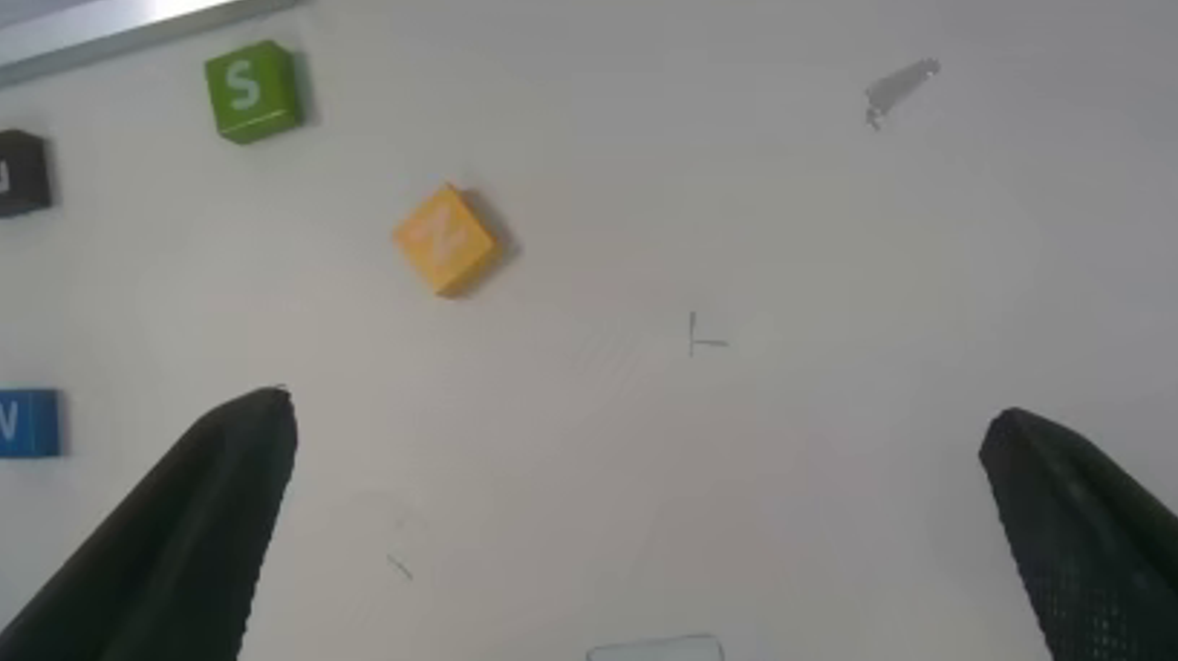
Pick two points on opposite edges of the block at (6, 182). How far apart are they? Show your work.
Real span ~ 3.4 cm
Edge pixels: (0, 131), (11, 214)
Apparent span = sqrt((11 - 0)**2 + (214 - 131)**2) = 84 px
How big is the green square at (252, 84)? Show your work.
Real span ~ 3.1 cm
Edge pixels: (243, 50), (265, 134)
Apparent span = sqrt((265 - 243)**2 + (134 - 50)**2) = 87 px
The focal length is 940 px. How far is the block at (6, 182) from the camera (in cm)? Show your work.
Distance = focal length * real span / apparent span = 940 * 3.4 / 84 = 38.0 cm
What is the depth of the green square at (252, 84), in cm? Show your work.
Distance = focal length * real span / apparent span = 940 * 3.1 / 87 = 33.5 cm
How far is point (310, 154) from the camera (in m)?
0.37
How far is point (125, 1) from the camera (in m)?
0.36
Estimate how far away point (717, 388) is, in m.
0.34
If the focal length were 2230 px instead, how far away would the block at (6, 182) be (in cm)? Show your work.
Distance = focal length * real span / apparent span = 2230 * 3.4 / 84 = 90.3 cm
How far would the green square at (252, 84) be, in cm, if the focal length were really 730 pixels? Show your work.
Distance = focal length * real span / apparent span = 730 * 3.1 / 87 = 26.0 cm
